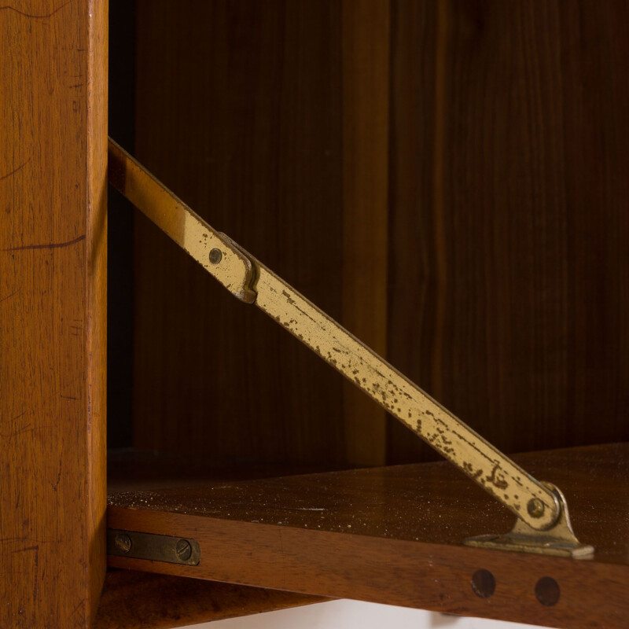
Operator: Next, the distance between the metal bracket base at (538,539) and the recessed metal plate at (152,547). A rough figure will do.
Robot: 7 in
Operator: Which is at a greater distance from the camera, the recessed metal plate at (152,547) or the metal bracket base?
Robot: the recessed metal plate
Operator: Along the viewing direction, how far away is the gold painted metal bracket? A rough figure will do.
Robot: 24 in
